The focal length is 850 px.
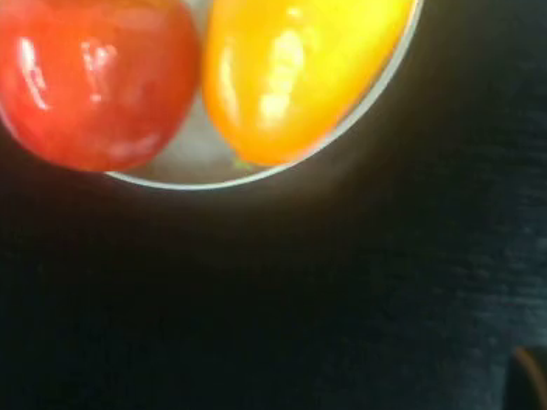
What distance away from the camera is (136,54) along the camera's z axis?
30.0 centimetres

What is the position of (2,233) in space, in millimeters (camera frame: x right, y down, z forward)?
(-121, 13, 378)

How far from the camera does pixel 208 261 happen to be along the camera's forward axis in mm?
362

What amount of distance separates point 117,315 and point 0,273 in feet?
0.188

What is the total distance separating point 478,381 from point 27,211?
0.678 ft

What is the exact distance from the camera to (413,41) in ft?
1.189

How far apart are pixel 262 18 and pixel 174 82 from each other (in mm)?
41

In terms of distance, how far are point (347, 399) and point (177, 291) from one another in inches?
3.34

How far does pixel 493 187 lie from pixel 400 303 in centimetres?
6.0

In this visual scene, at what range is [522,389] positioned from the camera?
0.111 m

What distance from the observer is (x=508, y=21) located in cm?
35.9

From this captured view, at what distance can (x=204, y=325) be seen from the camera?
0.358 meters

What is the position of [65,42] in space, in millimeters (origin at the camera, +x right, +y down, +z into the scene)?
(-72, -56, 296)

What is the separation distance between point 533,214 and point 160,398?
0.562ft

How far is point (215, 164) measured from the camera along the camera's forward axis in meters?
0.350

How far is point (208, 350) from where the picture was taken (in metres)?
0.356

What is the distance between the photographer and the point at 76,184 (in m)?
0.376

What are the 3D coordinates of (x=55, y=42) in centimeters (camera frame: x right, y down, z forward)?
(-7.5, -5.6, 29.7)
